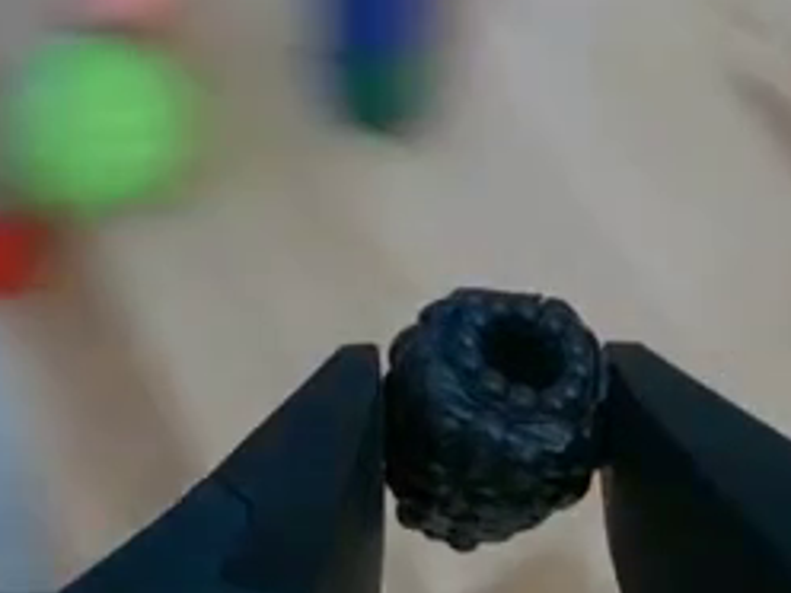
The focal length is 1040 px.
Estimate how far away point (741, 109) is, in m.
0.25
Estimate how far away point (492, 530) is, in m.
0.10
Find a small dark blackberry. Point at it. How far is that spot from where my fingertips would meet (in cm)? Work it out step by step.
Where the fingertips would meet: pixel (502, 391), depth ≈ 10.9 cm
Small dark blackberry: pixel (495, 365), depth ≈ 10.3 cm
Forward = object depth - fingertip depth = 10.3 - 10.9 = -0.6 cm
Right of the fingertips ≈ -0.1 cm
Down from the fingertips ≈ -0.4 cm
Total distance = √(forward² + right² + down²) = √((-0.6)² + (-0.1)² + (-0.4)²) = 0.7 cm
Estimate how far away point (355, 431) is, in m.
0.08
